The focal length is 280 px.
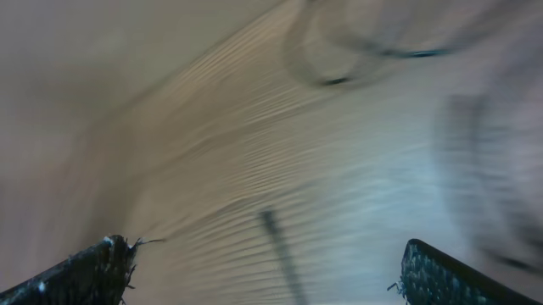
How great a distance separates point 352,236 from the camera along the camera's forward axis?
26.0 centimetres

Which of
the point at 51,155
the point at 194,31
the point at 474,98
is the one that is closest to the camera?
the point at 474,98

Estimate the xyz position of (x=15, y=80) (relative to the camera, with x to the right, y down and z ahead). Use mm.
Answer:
(-431, -119, 464)

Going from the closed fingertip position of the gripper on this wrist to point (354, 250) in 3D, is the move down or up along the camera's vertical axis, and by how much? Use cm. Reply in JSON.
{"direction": "down", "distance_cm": 5.8}

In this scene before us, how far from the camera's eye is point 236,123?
37.9cm

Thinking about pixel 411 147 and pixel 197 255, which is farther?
pixel 197 255

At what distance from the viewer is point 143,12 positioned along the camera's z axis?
1.223ft

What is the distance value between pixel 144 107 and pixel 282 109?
31.5 cm

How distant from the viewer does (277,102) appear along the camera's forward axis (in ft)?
1.141

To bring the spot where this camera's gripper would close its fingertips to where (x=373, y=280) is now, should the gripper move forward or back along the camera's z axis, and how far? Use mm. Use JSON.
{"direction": "forward", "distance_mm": 147}

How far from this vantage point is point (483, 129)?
0.223m

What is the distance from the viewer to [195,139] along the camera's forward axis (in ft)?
1.374

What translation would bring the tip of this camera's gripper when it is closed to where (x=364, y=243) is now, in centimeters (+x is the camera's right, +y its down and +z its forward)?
(8.8, 5.1, 15.8)

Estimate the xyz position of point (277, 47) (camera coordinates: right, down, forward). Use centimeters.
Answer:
(1.1, -13.8, 36.8)

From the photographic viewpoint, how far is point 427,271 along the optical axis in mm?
81

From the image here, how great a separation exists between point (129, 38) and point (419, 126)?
410 mm

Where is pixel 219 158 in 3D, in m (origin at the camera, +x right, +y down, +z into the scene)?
(-0.069, 0.010, 0.382)

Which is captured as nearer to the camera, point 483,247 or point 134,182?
point 483,247

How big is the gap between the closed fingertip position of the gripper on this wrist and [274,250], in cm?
22.1

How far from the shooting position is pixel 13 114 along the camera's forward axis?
551mm

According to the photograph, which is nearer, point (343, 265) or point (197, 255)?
point (343, 265)

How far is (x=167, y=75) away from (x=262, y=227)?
33.8cm

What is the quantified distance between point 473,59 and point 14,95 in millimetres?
693

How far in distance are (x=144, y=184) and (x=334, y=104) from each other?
0.347 meters

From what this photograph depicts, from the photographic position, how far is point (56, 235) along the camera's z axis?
2.014 feet

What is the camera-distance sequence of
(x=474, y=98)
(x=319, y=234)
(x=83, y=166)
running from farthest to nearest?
(x=83, y=166) → (x=319, y=234) → (x=474, y=98)

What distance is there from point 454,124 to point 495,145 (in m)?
0.033
